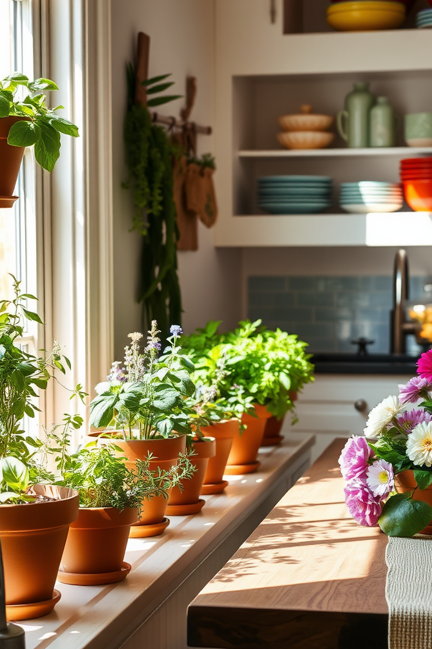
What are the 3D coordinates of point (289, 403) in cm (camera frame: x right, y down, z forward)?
(20, 21, 267)

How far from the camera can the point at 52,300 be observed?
2212 millimetres

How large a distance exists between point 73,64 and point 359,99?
73.6 inches

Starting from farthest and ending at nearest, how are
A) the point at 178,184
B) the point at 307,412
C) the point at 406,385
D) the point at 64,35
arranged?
the point at 307,412
the point at 178,184
the point at 64,35
the point at 406,385

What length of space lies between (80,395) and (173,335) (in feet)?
1.31

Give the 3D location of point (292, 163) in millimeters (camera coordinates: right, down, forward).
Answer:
(327, -692, 4177)

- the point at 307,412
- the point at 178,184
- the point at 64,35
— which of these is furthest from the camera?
the point at 307,412

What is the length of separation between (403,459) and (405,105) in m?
2.66

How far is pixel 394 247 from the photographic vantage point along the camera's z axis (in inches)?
161

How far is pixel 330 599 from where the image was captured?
137 centimetres

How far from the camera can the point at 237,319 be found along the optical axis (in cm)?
417

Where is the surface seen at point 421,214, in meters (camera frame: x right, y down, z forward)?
(0.77, -0.41, 3.62)

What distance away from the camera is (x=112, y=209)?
234 centimetres

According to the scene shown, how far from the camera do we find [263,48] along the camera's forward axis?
3.68 m

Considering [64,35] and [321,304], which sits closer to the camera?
[64,35]

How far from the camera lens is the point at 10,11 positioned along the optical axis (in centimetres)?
204

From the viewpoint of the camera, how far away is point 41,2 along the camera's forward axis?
2.13 metres

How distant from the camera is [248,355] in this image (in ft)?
8.37

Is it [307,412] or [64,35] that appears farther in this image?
[307,412]

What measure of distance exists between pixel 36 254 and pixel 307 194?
183cm

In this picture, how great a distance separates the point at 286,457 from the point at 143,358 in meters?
0.81

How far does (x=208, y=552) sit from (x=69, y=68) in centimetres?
110

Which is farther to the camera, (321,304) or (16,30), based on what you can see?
(321,304)
